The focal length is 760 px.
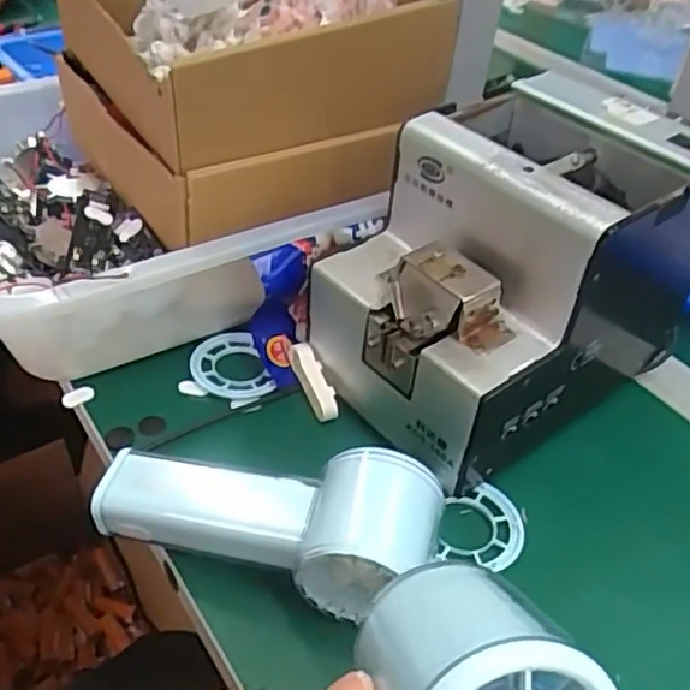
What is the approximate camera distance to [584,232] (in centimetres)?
33.1

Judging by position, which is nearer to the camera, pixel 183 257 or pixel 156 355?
pixel 183 257

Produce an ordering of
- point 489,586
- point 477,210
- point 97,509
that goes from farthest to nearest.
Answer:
point 477,210, point 97,509, point 489,586

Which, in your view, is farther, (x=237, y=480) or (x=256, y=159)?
(x=256, y=159)

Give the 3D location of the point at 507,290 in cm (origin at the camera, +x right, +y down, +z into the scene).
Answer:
(8.1, -2.7, 38.4)

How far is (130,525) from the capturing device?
344 mm

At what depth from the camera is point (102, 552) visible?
1.111 meters

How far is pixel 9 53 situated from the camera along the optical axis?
2.114ft

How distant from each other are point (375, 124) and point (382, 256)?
9.8cm

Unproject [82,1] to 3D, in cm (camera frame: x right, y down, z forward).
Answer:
(-15.4, -20.1, 43.7)

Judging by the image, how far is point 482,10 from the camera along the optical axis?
0.506 meters

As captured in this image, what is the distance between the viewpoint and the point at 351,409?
43.1cm

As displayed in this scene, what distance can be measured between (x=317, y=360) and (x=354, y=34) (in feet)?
0.591

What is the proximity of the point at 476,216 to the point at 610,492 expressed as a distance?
0.534 feet

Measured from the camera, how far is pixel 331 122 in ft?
1.445

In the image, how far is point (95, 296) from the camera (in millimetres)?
363

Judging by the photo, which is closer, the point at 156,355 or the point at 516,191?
the point at 516,191

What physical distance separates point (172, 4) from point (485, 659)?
37.7 centimetres

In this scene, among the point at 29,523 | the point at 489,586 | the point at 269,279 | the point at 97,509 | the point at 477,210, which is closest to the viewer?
the point at 489,586

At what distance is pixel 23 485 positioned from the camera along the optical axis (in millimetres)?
1005

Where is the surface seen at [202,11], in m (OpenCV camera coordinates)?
(-0.080, -0.187, 0.422)

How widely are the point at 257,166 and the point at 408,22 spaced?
0.118 metres
